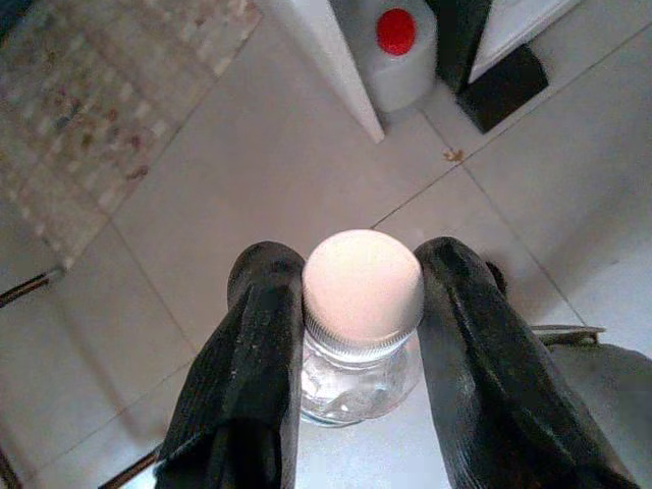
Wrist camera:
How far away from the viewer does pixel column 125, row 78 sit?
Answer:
0.780m
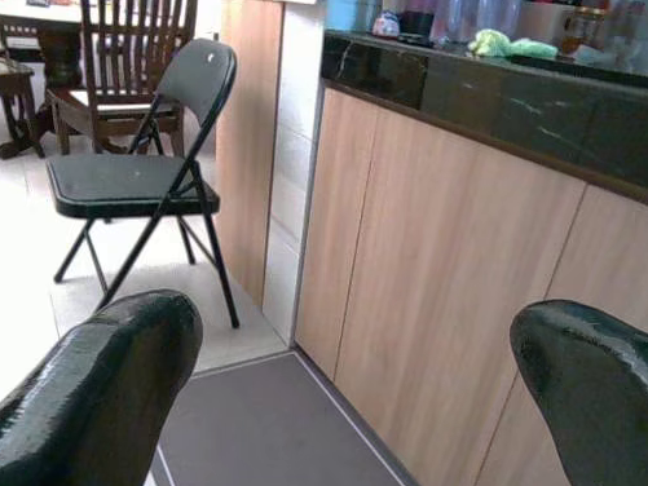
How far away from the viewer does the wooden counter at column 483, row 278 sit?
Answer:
0.851m
